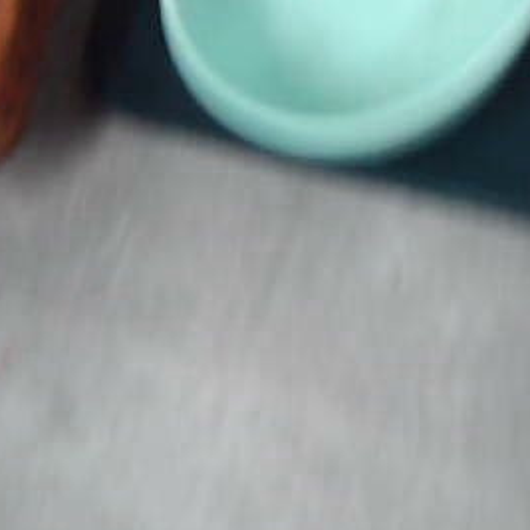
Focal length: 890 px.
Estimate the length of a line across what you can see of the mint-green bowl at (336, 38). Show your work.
Physical span ≈ 10.6 cm
Edges: (167, 39), (527, 39)
Span in the image = 527 − 167 = 360 px
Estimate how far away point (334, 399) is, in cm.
31.2
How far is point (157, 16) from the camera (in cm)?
34.9
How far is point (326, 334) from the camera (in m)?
0.315
